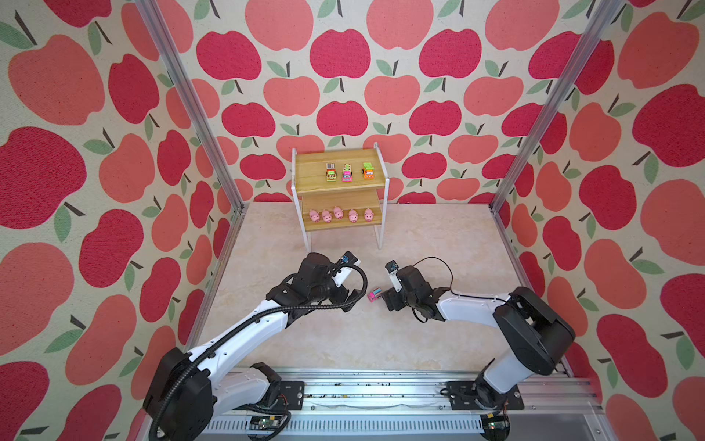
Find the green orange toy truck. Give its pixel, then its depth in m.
(368, 171), 0.831 m
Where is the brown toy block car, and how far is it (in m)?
(331, 173), 0.825 m
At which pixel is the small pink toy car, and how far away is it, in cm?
(347, 177), 82.1 cm
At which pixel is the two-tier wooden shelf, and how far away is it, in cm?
(333, 191), 81.6 cm
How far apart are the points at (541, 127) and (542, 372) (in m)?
0.86
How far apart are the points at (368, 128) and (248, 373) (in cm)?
86.5
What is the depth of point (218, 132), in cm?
99.5
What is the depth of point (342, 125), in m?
0.99
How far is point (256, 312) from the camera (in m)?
0.53
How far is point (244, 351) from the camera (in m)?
0.48
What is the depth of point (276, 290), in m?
0.59
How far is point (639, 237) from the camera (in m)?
0.63
